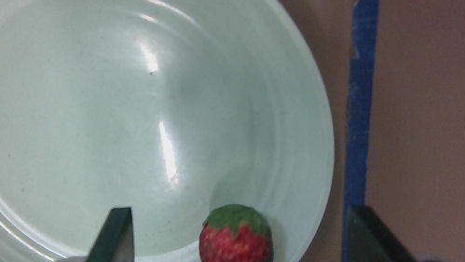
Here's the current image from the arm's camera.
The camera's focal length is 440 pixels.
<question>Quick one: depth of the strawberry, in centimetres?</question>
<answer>18.9</answer>
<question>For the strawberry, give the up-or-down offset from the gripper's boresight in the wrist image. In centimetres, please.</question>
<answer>down 1.8</answer>
